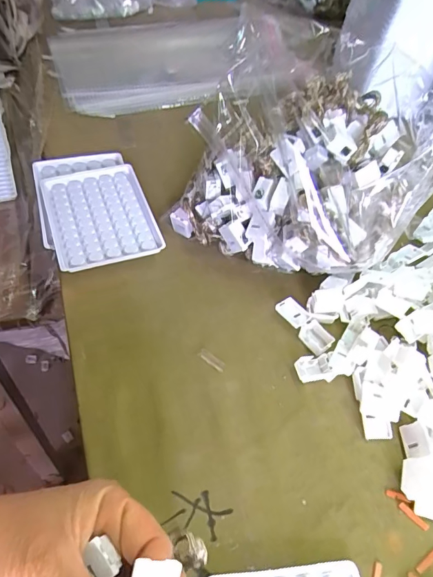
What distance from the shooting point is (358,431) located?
0.314m

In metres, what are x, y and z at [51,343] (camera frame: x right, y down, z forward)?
(-0.429, 0.145, 1.099)

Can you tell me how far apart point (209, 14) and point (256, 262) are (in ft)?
1.994

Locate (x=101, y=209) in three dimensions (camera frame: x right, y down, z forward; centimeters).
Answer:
(-11.2, -7.5, 41.9)

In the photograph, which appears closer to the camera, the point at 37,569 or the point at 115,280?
the point at 37,569

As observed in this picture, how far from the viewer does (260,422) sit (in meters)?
0.310

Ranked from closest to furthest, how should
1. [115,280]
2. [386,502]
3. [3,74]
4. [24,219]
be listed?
[386,502], [115,280], [24,219], [3,74]

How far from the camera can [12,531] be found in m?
0.181

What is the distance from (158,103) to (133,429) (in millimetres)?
432

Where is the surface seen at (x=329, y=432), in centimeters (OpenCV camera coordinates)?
(8.3, 10.6, 31.1)

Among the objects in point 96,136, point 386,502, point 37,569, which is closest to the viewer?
point 37,569

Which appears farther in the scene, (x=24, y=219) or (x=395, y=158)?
(x=24, y=219)

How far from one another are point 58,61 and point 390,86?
1.456 feet

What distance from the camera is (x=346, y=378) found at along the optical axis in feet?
1.111

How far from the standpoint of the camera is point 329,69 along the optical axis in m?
0.427

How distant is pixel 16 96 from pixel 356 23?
447 mm

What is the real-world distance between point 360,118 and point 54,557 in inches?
15.42

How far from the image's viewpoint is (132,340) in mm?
346

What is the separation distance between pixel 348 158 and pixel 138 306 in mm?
218

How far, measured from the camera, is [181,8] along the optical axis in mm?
762

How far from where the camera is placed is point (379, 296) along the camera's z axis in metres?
0.375

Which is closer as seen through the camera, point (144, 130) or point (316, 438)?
point (316, 438)

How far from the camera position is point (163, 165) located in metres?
0.532
